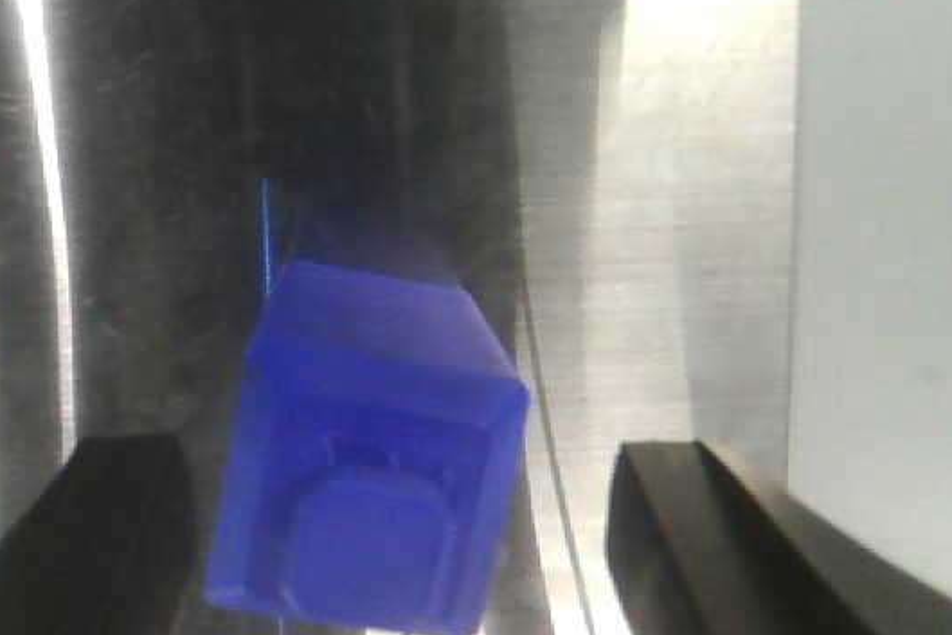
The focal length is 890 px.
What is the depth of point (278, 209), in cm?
19.2
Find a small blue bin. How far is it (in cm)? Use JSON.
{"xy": [375, 463], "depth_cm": 13.2}
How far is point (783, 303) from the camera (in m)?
0.20
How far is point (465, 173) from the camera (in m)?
0.19
